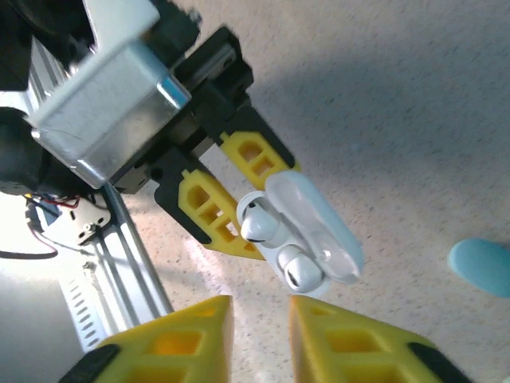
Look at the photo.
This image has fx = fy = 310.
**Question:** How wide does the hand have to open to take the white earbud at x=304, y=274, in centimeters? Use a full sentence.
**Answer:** The real-world width of the white earbud at x=304, y=274 is close to 1.5cm.

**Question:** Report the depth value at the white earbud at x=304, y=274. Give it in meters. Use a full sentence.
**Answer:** Measured from the camera, the white earbud at x=304, y=274 is 0.140m away.

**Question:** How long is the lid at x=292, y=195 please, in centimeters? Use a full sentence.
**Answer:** The physical length of the lid at x=292, y=195 comes to roughly 5.7cm.

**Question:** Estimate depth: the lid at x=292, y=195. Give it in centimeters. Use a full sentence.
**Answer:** The camera sees the lid at x=292, y=195 at a depth of 13.9cm.

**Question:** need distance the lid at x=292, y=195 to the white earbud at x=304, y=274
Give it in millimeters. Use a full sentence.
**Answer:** The segment joining the lid at x=292, y=195 and the white earbud at x=304, y=274 has a length of 36mm.

